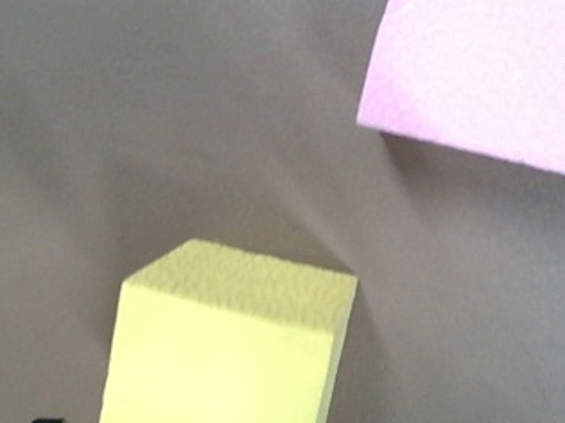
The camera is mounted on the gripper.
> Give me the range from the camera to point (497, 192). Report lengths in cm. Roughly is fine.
Close to 22 cm.
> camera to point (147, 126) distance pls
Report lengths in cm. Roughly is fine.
Roughly 24 cm.
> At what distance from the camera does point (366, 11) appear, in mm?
Around 221 mm.
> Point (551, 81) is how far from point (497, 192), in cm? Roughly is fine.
About 7 cm.
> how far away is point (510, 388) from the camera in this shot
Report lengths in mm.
Point (510, 388) sits about 230 mm away.
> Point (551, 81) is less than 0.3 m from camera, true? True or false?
True
